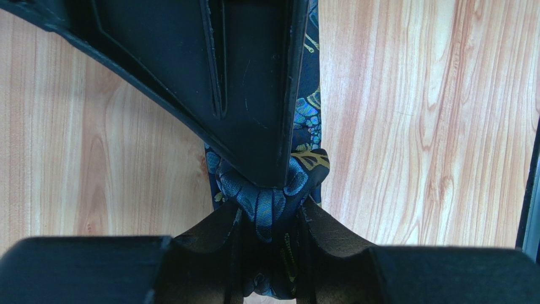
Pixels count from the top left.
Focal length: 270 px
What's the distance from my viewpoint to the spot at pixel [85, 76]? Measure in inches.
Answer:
5.7 inches.
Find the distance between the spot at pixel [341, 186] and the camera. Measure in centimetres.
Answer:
16.6 centimetres.
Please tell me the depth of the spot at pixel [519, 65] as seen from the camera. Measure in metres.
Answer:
0.170 metres.
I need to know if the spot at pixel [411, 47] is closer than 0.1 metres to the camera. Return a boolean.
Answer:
False
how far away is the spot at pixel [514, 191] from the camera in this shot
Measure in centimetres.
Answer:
17.8 centimetres.
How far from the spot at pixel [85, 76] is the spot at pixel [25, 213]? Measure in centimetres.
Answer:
8.2 centimetres.
